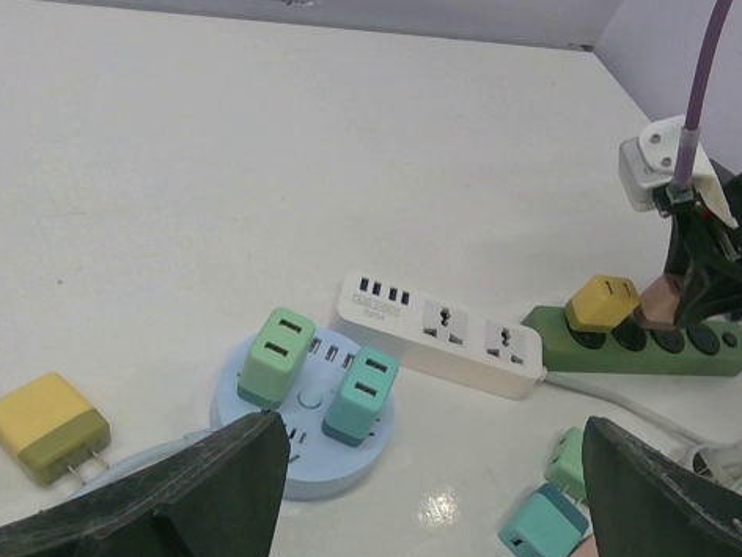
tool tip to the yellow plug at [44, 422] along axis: 8 centimeters.
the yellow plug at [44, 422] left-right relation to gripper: Left.
